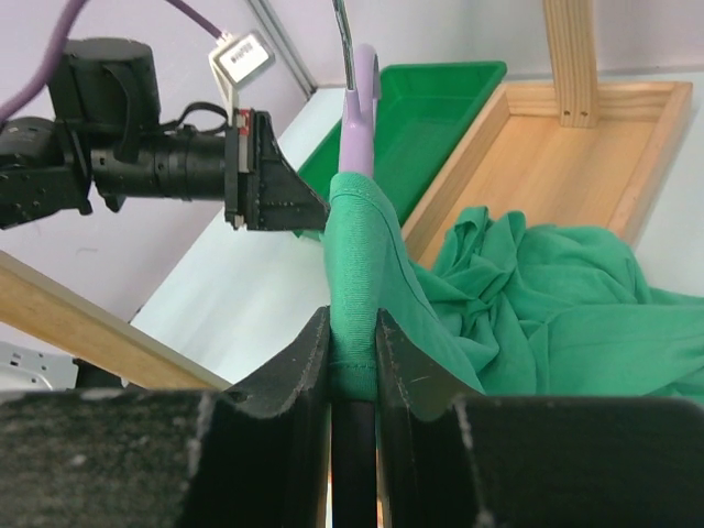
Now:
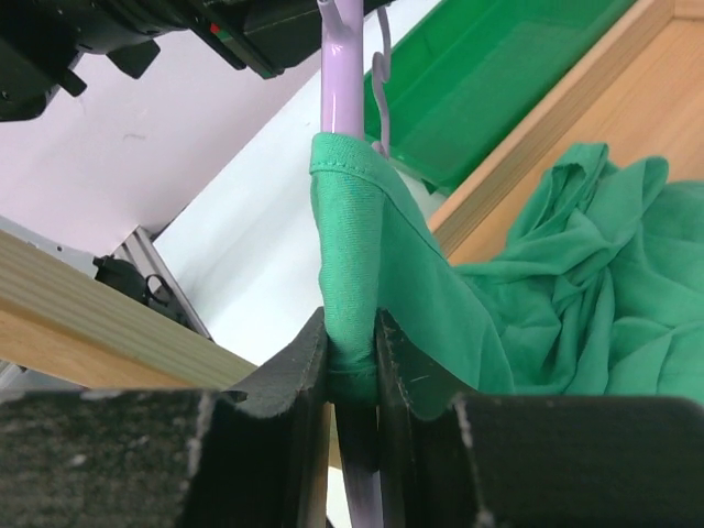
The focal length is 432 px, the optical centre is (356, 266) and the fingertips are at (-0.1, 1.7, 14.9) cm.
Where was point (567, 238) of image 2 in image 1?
[474, 271]
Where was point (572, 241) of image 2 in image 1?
[478, 273]
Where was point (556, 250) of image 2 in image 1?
[467, 280]
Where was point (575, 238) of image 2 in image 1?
[480, 270]
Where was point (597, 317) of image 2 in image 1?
[505, 323]
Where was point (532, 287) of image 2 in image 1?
[449, 310]
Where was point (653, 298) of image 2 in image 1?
[531, 305]
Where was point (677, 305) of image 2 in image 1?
[545, 307]
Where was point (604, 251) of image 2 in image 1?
[501, 276]
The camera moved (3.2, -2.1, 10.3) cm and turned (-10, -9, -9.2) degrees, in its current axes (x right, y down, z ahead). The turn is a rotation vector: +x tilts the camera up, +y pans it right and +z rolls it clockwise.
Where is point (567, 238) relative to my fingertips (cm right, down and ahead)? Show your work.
Match in image 1: (474, 271)
Lens distortion: too large to triangulate
Depth ≈ 31.2 cm
Right of the camera = (x - centre x) * depth / focal length = (567 - 356) * 31.2 / 432 = 15.2 cm
Down from the camera = (y - centre y) * depth / focal length = (238 - 266) * 31.2 / 432 = -2.0 cm
From the fingertips = (right, down, depth) - fingertips = (15.2, -2.0, 31.2) - (-0.1, 1.7, 14.9) = (15.3, -3.7, 16.3) cm
If I closed now, would that point be between the fingertips? no
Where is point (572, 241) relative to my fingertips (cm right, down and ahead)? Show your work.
Match in image 1: (478, 273)
Lens distortion: small, but the point shifts too little to triangulate reliably
Depth ≈ 30.7 cm
Right of the camera ≈ 15.5 cm
Down from the camera ≈ -1.8 cm
From the fingertips = (right, down, depth) - fingertips = (15.5, -1.8, 30.7) - (-0.1, 1.7, 14.9) = (15.6, -3.5, 15.8) cm
If I closed now, would that point be between the fingertips? no
